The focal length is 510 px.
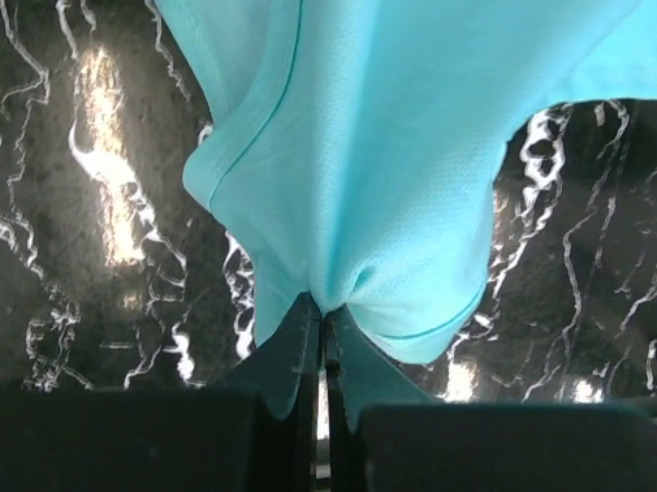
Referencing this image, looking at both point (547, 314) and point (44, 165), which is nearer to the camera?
point (44, 165)

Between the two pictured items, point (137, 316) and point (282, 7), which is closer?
point (282, 7)

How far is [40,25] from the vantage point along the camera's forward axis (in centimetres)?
20.0

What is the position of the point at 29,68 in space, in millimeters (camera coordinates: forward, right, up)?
(205, -122, 73)

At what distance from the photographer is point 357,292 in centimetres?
14.3

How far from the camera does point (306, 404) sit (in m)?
0.076

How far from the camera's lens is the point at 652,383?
35.9 cm

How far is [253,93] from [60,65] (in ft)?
0.266

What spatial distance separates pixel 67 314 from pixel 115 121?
100 millimetres

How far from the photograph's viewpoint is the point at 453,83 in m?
0.184

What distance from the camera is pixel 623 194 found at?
28.8cm

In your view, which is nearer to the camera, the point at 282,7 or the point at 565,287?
the point at 282,7

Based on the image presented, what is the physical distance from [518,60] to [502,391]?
222mm

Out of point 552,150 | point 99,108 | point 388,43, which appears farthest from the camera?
point 552,150

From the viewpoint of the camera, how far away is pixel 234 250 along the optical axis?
0.255 metres

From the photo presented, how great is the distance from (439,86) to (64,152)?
6.34 inches

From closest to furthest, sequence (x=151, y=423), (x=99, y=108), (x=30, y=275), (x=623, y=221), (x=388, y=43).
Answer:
(x=151, y=423), (x=388, y=43), (x=99, y=108), (x=30, y=275), (x=623, y=221)

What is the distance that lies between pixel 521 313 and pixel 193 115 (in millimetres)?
220

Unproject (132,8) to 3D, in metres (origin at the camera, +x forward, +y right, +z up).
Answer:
(0.204, -0.080, 0.097)

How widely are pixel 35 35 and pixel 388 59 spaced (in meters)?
0.141

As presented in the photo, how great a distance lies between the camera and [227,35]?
206 millimetres

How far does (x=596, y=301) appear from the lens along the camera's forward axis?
0.317 m

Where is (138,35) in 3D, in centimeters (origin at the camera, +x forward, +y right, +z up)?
(20.8, -7.9, 8.7)
